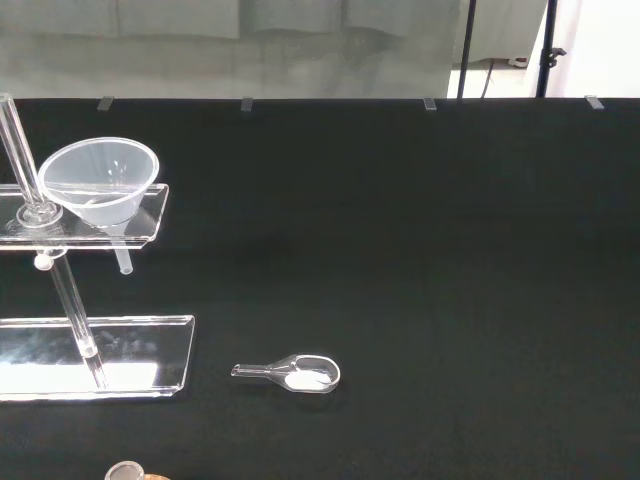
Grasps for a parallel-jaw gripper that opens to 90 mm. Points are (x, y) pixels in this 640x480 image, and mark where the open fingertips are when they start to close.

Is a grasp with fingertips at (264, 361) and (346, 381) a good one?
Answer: Yes

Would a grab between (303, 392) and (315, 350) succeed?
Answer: Yes

